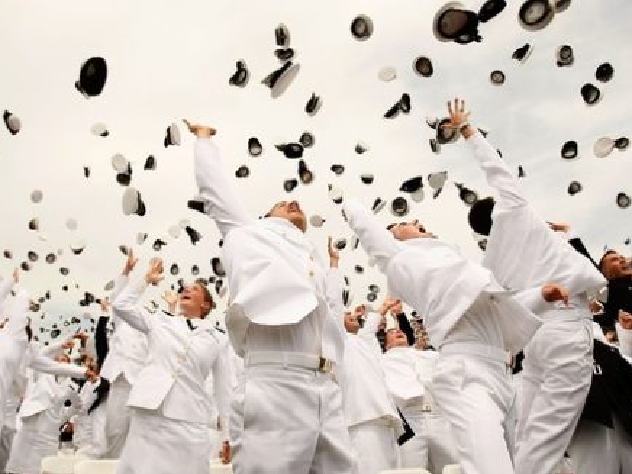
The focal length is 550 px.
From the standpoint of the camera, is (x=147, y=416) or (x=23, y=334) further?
(x=23, y=334)

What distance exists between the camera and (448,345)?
4.11 metres

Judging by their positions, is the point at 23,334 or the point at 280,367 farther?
the point at 23,334

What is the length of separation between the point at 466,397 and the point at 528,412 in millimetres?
1490

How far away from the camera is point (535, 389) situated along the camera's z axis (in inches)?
194

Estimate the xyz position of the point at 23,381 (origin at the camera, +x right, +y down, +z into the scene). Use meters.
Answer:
(-4.50, 2.23, 8.73)

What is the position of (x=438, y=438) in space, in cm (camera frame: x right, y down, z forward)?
(155, 254, 700)

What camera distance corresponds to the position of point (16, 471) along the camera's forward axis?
9432mm

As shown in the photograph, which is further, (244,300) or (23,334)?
(23,334)

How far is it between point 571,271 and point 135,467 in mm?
4181

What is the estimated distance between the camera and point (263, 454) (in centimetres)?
307

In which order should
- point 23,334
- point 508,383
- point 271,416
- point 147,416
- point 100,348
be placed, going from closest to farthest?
point 271,416, point 508,383, point 147,416, point 23,334, point 100,348

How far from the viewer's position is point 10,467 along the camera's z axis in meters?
9.50

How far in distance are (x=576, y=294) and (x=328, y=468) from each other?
286 cm

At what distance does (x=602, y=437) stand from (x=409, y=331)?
438 centimetres

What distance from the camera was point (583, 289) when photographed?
4.81 m

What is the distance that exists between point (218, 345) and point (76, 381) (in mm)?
11129

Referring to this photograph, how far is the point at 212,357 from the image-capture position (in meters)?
5.85

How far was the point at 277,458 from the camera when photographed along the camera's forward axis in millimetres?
3053

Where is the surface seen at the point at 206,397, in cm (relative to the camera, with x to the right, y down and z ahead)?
(-110, 162, 566)

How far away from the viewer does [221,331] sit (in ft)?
20.5

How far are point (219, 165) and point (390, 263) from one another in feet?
5.31

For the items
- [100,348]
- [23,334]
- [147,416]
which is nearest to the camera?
[147,416]
